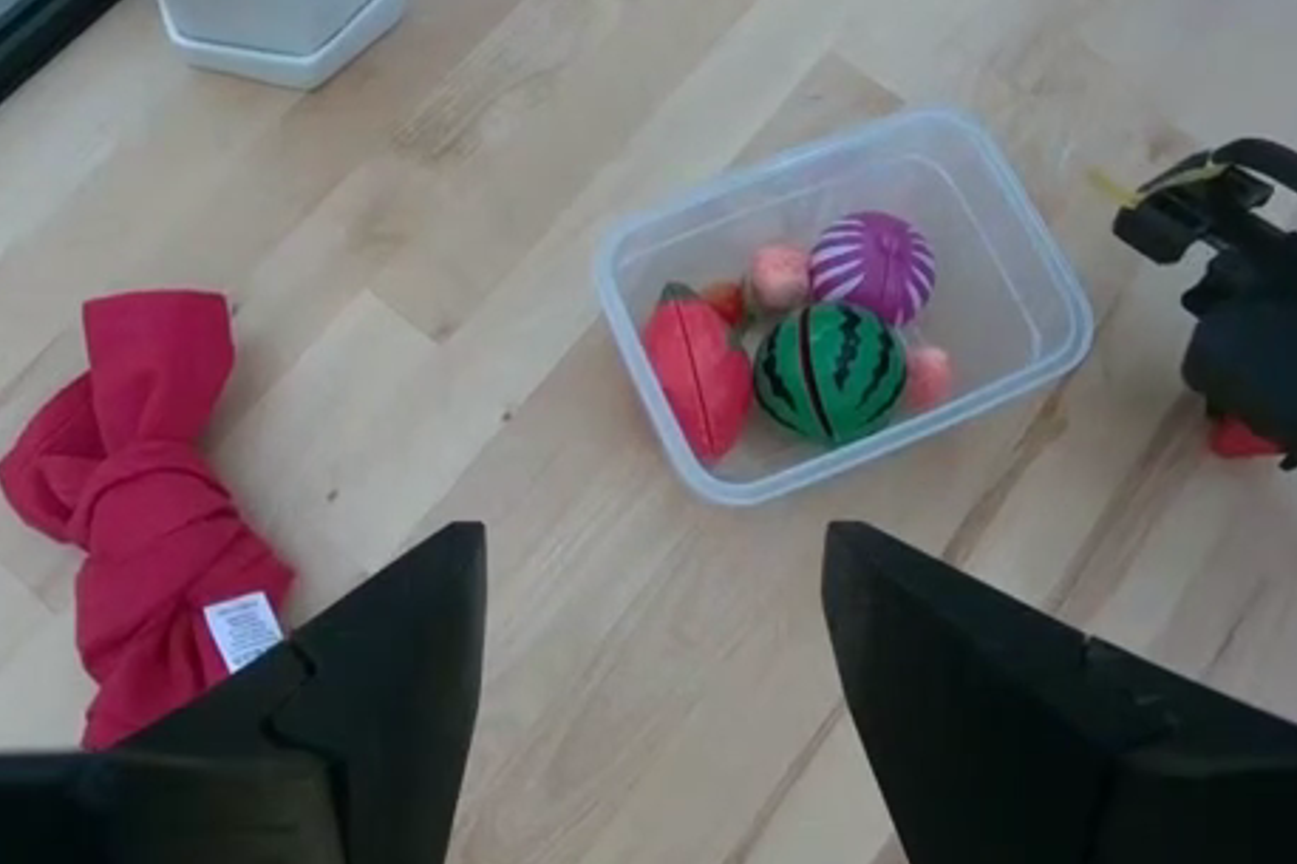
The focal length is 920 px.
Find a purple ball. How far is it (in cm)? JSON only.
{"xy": [876, 262], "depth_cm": 39.7}
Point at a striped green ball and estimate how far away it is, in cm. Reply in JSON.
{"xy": [831, 366], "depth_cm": 36.5}
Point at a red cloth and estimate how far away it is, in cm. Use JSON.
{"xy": [148, 531], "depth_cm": 34.7}
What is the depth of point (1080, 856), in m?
0.061
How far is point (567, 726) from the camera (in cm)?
38.4
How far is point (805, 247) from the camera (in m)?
0.421
